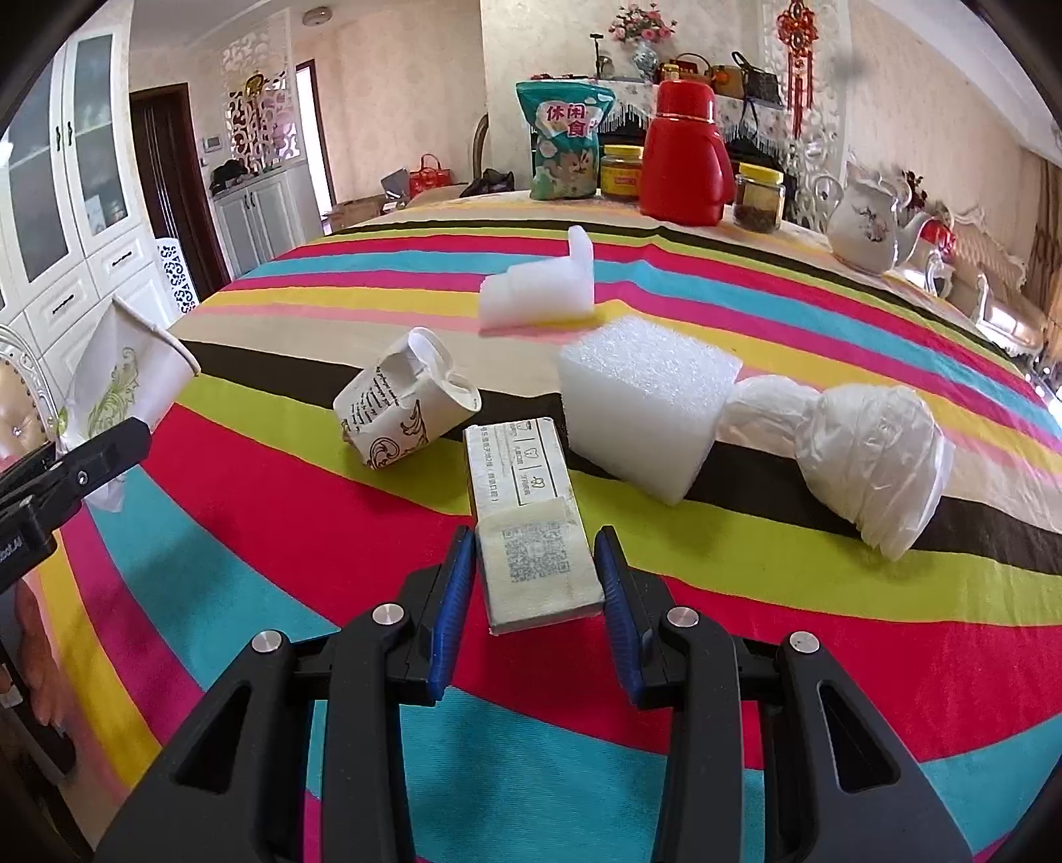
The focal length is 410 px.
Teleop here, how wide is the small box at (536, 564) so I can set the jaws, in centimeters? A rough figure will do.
3 centimeters

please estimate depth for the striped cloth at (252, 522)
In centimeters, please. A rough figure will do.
17 centimeters

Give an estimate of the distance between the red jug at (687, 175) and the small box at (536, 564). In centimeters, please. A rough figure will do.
60 centimeters

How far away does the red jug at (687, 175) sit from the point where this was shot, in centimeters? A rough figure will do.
48 centimeters

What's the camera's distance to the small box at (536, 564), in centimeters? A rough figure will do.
11 centimeters

